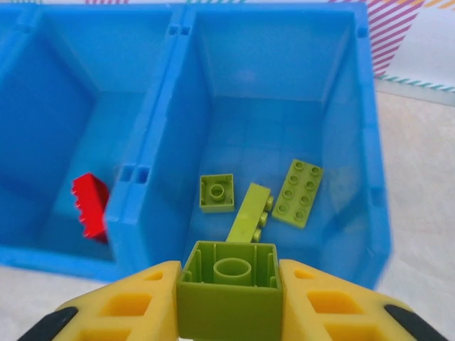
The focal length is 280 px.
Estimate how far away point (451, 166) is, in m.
0.277
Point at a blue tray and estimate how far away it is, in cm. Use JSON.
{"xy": [278, 56], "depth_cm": 27.2}
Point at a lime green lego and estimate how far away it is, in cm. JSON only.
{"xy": [228, 293], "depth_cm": 7.5}
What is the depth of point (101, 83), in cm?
34.7
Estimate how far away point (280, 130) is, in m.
0.310
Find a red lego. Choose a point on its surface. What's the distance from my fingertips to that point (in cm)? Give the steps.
Where the fingertips would meet: at (228, 276), depth: about 9.3 cm
Red lego: at (90, 204), depth: about 25.9 cm
Ahead = object depth - fingertip depth = 25.9 - 9.3 = 16.6 cm
Right of the fingertips: about -12.6 cm
Down from the fingertips: about -0.4 cm
Distance = sqrt(ahead^2 + right^2 + down^2) = sqrt(16.6^2 + (-12.6)^2 + (-0.4)^2) = 20.8 cm
